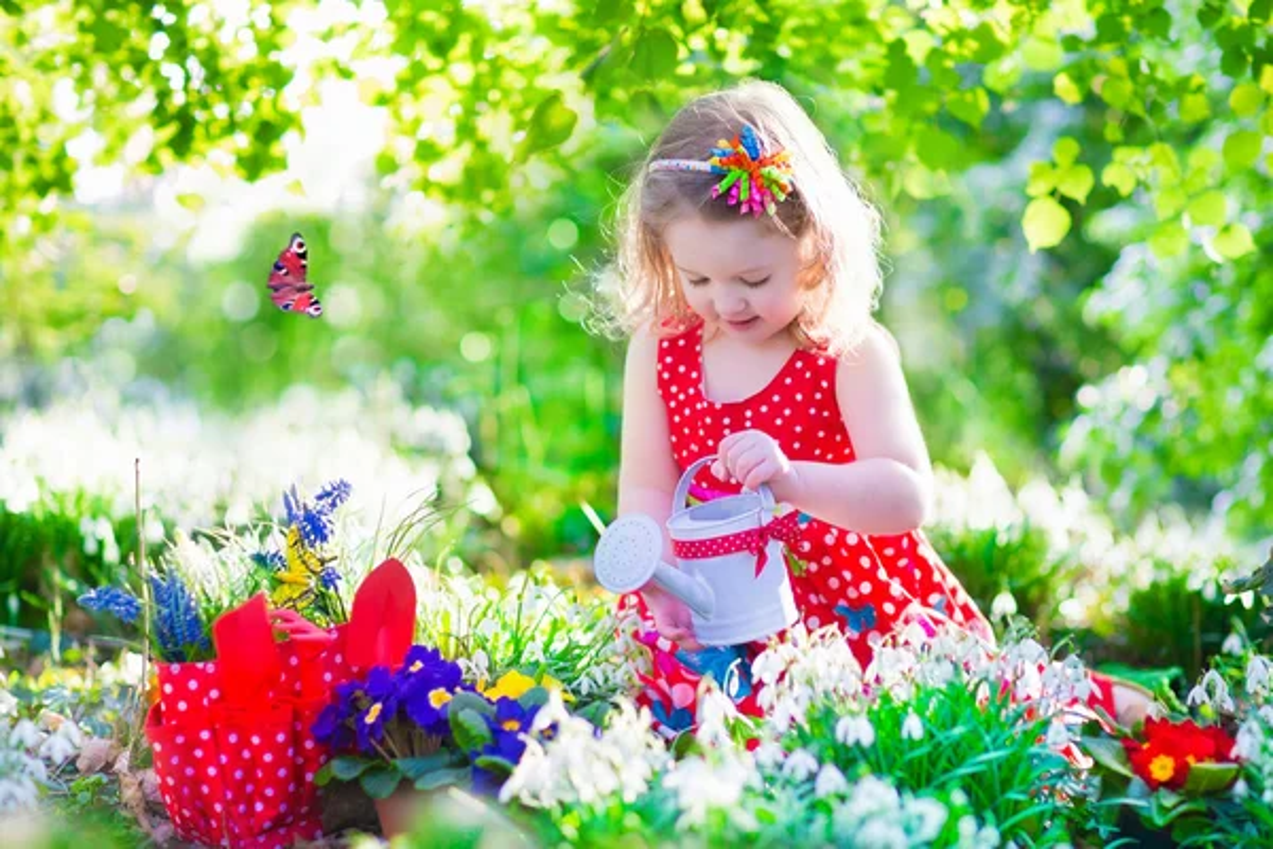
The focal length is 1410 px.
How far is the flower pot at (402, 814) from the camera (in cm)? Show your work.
Endpoints: (378, 822), (425, 794)
True size ≈ 8.2 cm
Apparent size = √((425 - 378)² + (822 - 794)²) = 55 px
Distance = focal length · true size / apparent size = 1410 · 8.2 / 55 = 210.2 cm
